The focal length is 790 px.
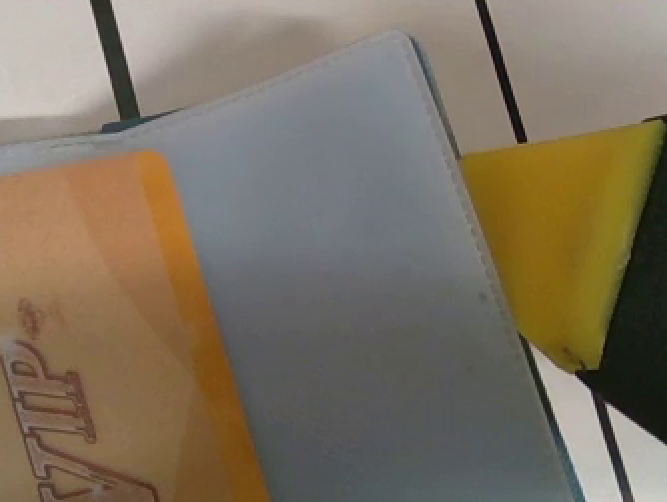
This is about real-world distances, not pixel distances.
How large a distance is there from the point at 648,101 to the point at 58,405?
19.0 cm

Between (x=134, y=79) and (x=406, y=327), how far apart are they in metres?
0.066

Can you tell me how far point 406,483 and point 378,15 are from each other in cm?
10.6

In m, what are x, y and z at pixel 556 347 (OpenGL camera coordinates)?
(0.030, -0.013, -0.110)

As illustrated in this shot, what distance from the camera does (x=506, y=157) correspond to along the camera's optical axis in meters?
0.121

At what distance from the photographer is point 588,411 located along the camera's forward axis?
0.188m

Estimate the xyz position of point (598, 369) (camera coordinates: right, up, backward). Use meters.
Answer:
(0.034, -0.015, -0.106)

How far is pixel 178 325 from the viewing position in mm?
113

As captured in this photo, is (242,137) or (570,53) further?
(570,53)

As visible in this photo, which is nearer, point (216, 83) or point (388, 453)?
point (388, 453)

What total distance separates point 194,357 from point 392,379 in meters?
0.029

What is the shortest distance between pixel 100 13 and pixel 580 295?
0.305ft

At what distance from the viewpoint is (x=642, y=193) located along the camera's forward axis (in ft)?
0.334

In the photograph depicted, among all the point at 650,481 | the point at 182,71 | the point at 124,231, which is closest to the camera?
the point at 124,231

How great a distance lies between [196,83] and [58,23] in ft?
0.087

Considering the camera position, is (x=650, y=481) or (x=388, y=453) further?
(x=650, y=481)

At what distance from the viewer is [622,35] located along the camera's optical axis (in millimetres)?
232

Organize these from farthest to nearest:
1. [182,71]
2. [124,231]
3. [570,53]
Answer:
[570,53], [182,71], [124,231]

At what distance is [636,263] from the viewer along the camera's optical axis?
10.3 cm

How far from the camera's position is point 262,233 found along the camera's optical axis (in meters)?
0.118

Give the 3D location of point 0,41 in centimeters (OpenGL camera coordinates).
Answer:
(-5.5, 3.4, -12.6)

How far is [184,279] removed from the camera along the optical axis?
0.379 ft

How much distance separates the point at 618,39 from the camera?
0.230 metres
